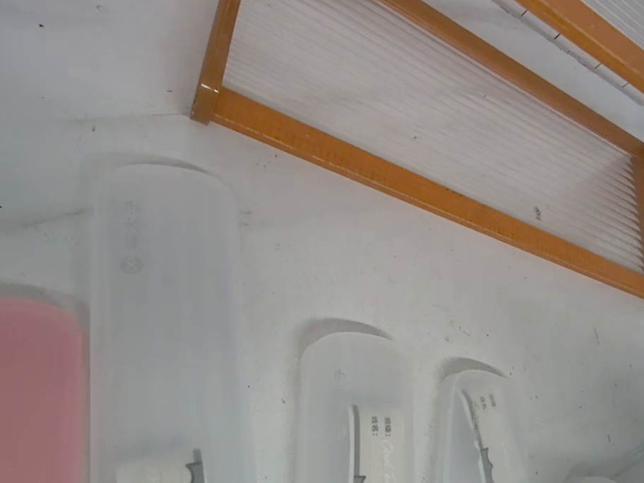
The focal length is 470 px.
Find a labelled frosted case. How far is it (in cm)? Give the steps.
Position in the image: (172, 449)
Opposite edges: (91, 394), (244, 394)
Size in pixels = 244 - 91 = 153 px
Actual size ≈ 7.6 cm
Distance from the camera = focal length · actual size / size in pixels = 470 · 7.6 / 153 = 23.3 cm
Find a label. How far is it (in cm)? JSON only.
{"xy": [378, 476], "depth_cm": 29.9}
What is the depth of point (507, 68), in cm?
46.9
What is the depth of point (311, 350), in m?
0.298
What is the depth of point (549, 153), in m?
0.476
